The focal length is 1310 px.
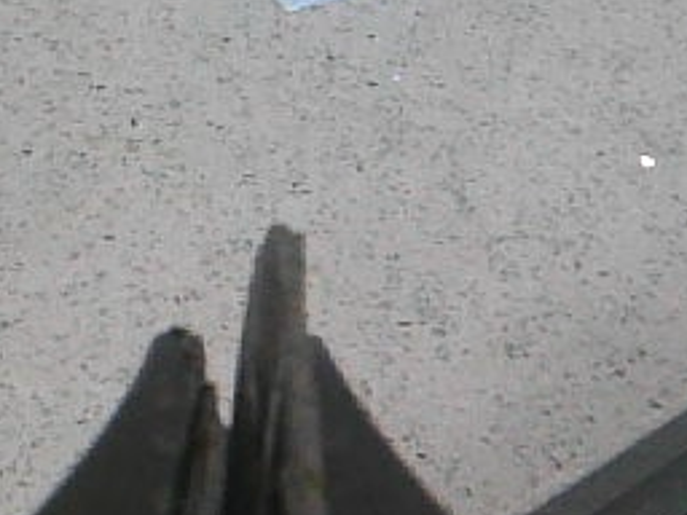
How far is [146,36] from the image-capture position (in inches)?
16.27

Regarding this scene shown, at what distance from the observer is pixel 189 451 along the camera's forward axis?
10.2 cm

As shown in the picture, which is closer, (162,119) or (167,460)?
(167,460)

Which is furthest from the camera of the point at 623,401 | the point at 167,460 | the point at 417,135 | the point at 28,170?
the point at 417,135

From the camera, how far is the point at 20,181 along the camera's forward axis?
37.2cm

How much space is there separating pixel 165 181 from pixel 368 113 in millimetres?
68

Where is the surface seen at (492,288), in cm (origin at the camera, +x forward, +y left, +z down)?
(36.9, -4.1, 0.8)

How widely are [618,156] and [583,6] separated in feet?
0.22

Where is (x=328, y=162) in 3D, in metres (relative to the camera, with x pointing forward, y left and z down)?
(0.390, 0.004, -0.028)

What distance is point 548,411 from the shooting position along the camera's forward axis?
1.142 feet

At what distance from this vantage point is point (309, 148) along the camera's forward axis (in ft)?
1.29

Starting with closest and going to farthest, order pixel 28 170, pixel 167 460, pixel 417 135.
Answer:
pixel 167 460
pixel 28 170
pixel 417 135

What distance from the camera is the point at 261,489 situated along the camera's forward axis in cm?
10.2

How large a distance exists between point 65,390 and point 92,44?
126mm

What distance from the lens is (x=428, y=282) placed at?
1.207 feet

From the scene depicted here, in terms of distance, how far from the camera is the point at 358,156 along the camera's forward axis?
0.39m

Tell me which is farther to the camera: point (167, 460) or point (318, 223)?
point (318, 223)

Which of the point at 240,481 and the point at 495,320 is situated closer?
the point at 240,481

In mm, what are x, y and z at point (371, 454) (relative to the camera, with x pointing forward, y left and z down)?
(98, -2, 14)

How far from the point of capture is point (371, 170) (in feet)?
1.28

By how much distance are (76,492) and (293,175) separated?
0.30 metres

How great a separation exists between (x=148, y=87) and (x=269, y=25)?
4.8 centimetres
